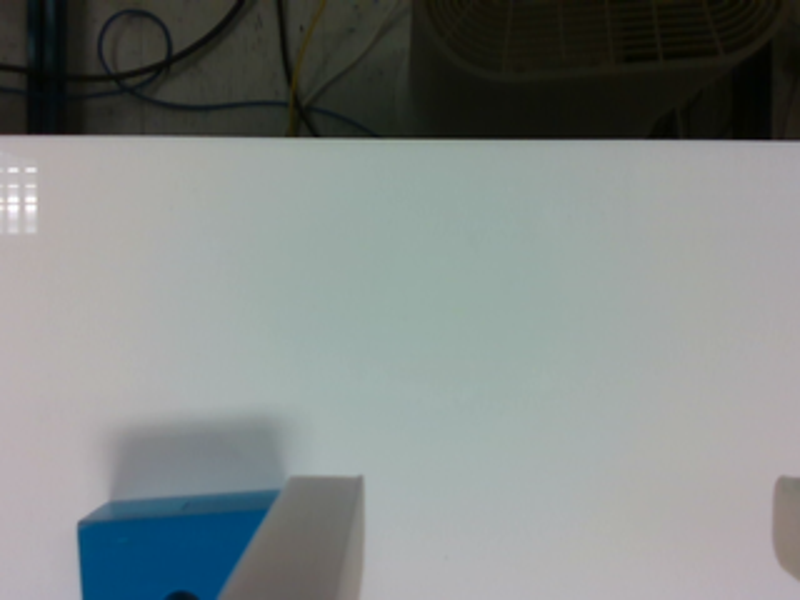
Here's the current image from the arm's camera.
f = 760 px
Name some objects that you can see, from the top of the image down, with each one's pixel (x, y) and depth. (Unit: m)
- black cable: [201, 43]; 1.208 m
- black cable: [306, 121]; 1.214 m
- blue box: [158, 548]; 0.272 m

